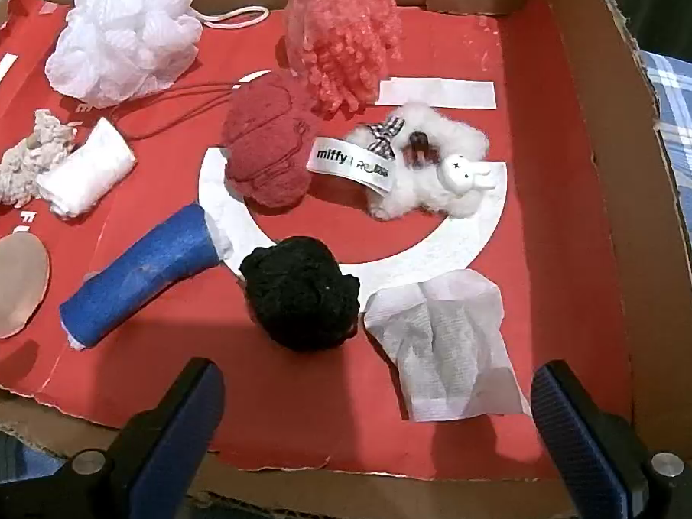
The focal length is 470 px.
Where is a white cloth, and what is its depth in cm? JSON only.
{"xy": [440, 327], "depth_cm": 14.8}
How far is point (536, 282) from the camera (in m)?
0.172
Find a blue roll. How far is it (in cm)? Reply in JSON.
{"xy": [177, 248], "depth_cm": 16.7}
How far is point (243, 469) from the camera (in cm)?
13.4
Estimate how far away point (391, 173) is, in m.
0.179
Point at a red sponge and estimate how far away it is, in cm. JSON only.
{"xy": [270, 124], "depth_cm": 17.7}
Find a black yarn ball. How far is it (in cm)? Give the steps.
Location: (300, 296)
Edge pixels: (285, 239), (323, 348)
Apparent size = √((323 - 285)² + (348 - 239)²) = 115 px
Actual size ≈ 3.8 cm
Depth = focal length × actual size / apparent size = 470 × 3.8 / 115 = 15.5 cm
